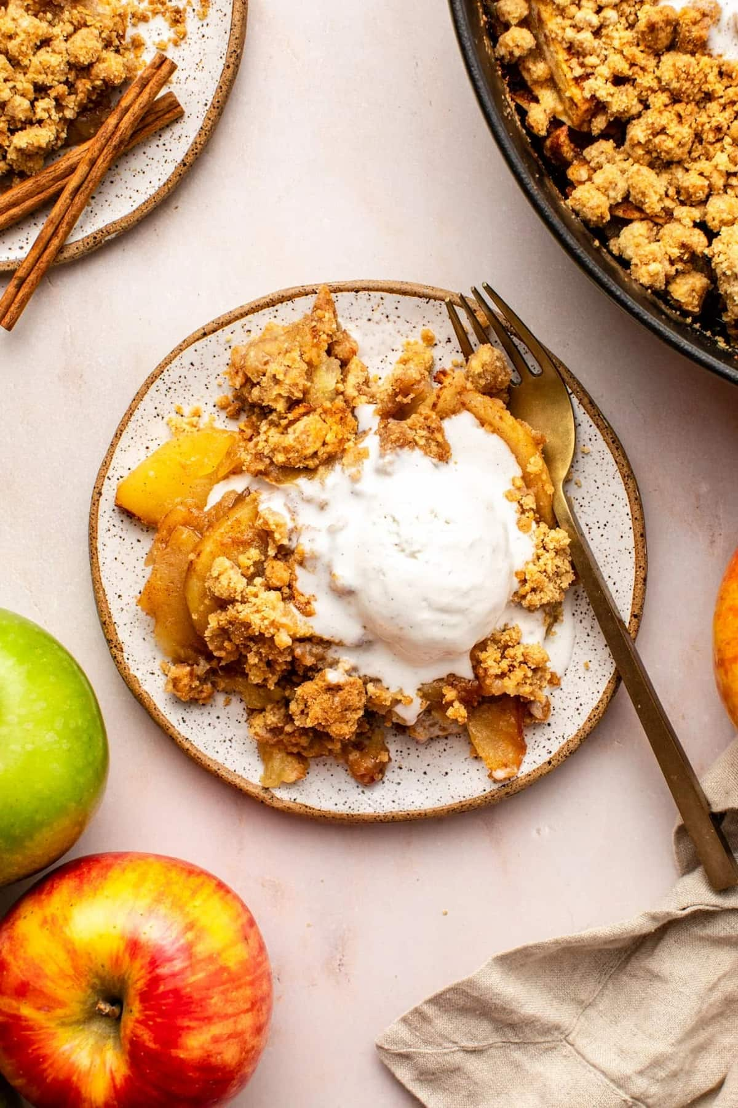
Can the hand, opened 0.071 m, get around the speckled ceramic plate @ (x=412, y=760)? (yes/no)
no
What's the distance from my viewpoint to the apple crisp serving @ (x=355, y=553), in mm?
Somewhere near 518 mm.
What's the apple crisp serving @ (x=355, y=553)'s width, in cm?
Around 13.4 cm, I'd say.
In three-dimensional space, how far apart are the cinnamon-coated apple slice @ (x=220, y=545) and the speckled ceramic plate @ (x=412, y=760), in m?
Around 0.093 m, point to point.
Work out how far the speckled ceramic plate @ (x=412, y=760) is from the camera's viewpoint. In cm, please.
54.7 cm.
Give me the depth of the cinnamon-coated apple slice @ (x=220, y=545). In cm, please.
About 52.2 cm from the camera.
